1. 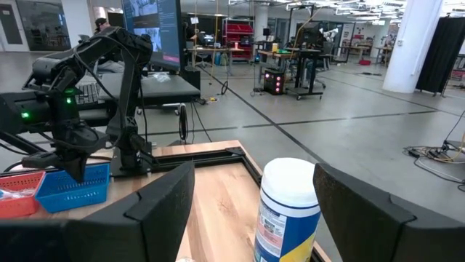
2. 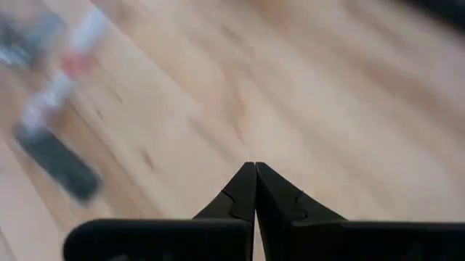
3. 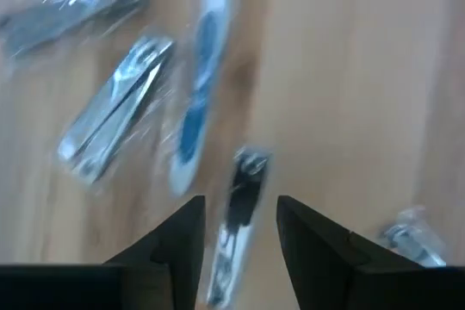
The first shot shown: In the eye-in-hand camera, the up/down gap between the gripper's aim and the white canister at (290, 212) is 0.19 metres down.
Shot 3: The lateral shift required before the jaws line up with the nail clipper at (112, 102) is 0.06 metres to the left.
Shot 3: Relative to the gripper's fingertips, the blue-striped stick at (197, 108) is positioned 0.02 metres to the left, 0.03 metres up and 0.04 metres forward.
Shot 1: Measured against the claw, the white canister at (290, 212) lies right.
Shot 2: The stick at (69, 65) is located 0.29 metres from the end effector's fingertips.
